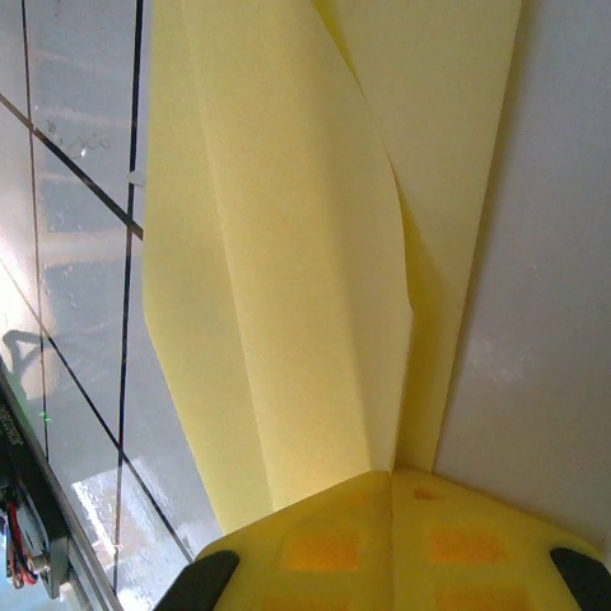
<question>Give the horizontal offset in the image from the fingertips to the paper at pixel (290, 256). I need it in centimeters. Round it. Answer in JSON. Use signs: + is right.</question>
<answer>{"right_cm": -2}</answer>
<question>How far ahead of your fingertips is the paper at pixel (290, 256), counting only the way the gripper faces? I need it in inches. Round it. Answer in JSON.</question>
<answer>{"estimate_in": 1}</answer>
